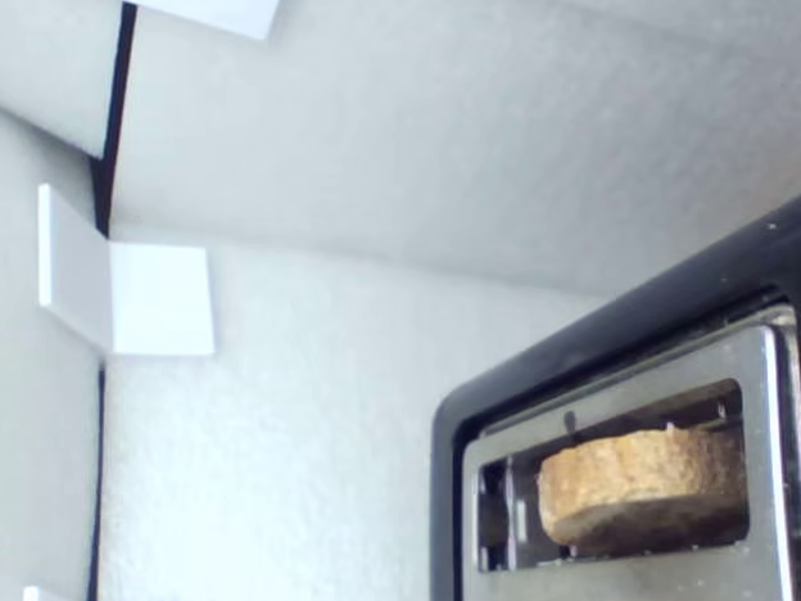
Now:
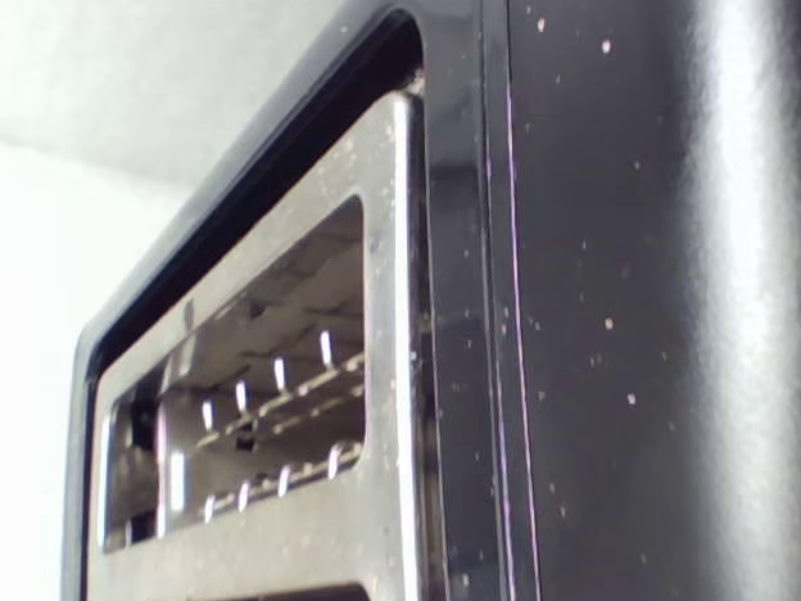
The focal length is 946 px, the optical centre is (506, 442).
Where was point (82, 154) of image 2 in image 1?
[474, 266]
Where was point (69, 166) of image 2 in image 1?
[464, 274]
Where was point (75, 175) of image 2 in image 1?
[467, 281]
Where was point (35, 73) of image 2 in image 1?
[458, 218]
